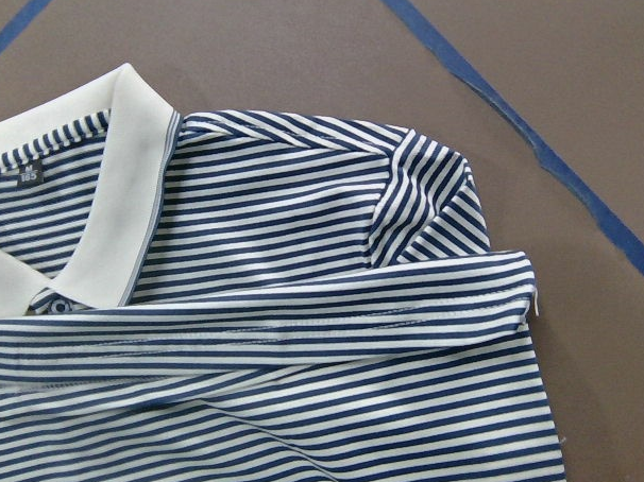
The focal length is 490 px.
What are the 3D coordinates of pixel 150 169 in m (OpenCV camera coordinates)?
(-0.091, -0.038, 0.261)

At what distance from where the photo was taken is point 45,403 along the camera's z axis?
0.264 meters

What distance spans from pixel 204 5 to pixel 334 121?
0.098 metres

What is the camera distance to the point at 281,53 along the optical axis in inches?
10.32

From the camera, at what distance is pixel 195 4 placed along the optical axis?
27.0 cm

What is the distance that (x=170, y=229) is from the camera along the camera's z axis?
26.6cm

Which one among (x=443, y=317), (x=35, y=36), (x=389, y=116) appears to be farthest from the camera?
(x=35, y=36)

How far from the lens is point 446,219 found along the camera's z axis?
9.31 inches

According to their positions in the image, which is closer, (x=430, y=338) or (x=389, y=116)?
(x=430, y=338)

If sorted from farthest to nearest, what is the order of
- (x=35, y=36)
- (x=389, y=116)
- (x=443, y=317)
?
(x=35, y=36)
(x=389, y=116)
(x=443, y=317)

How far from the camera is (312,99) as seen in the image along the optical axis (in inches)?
10.19

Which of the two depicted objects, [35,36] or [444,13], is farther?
[35,36]

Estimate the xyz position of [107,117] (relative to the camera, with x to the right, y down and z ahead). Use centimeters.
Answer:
(-11.5, -6.7, 26.7)

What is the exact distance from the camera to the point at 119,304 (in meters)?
0.260

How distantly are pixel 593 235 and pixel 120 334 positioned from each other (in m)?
0.242

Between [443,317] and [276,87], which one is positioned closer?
[443,317]

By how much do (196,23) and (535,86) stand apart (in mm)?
182

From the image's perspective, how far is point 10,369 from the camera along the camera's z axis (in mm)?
263

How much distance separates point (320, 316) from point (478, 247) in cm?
8.4

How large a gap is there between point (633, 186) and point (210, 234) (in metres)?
0.212

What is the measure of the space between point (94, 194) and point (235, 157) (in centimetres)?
8.2

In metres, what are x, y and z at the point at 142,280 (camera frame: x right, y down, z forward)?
(-0.097, 0.022, 0.267)

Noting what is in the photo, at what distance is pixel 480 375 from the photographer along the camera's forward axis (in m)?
0.238
